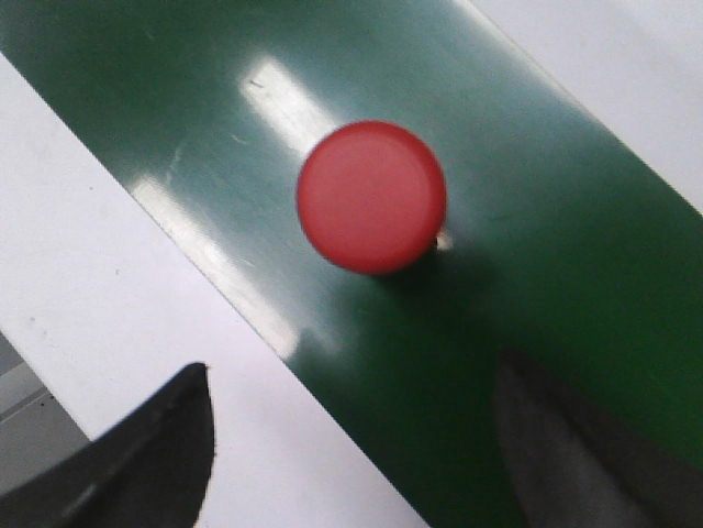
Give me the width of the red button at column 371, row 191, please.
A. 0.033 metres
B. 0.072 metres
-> A. 0.033 metres
